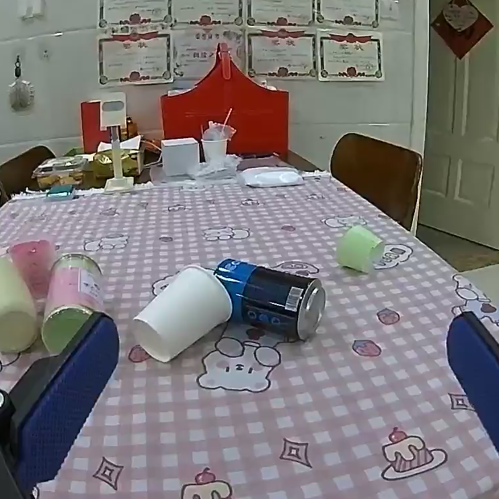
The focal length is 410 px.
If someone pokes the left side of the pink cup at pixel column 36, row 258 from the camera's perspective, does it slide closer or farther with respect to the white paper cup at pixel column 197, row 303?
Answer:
closer
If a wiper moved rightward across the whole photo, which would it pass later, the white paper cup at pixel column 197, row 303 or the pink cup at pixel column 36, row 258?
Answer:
the white paper cup
